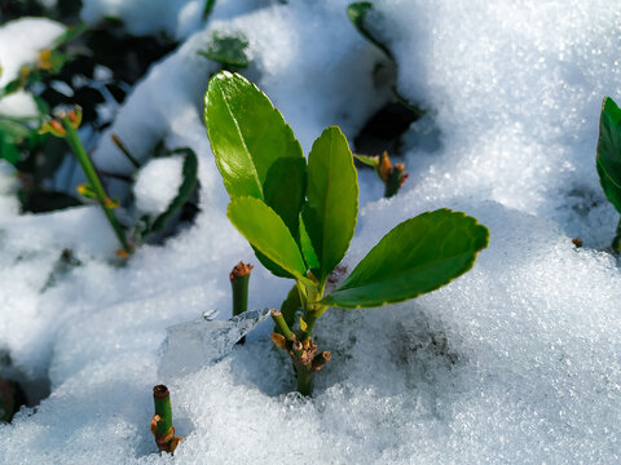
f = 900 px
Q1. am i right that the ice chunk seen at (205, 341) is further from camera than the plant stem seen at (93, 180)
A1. no

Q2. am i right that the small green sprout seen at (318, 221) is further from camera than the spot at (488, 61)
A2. no

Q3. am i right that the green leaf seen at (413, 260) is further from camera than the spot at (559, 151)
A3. no

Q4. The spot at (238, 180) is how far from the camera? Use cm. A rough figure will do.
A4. 25 centimetres

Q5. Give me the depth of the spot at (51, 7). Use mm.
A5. 468 millimetres

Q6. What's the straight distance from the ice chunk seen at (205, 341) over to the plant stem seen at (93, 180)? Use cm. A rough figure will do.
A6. 11 centimetres

